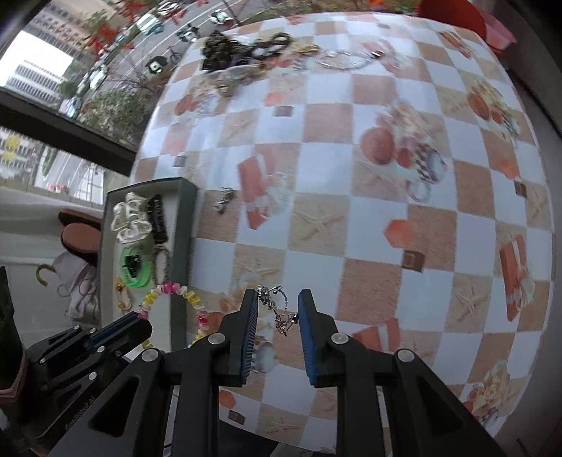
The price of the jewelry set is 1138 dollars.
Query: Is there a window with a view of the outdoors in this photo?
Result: Yes, a street outside can be seen through a window at the upper left.
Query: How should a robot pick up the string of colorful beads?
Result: Grip it gently and lift slowly to avoid snagging.
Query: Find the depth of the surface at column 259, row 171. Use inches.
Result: About 10.8 inches
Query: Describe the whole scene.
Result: A black robotic gripper is above a table covered with a checked, patterned cloth. Small items of jewelry are spread over the cloth, and an open box at the left holds several more. A street is visible through a window at the upper left.
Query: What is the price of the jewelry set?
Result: 1138 dollars
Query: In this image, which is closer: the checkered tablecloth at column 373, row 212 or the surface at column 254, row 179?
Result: The checkered tablecloth at column 373, row 212
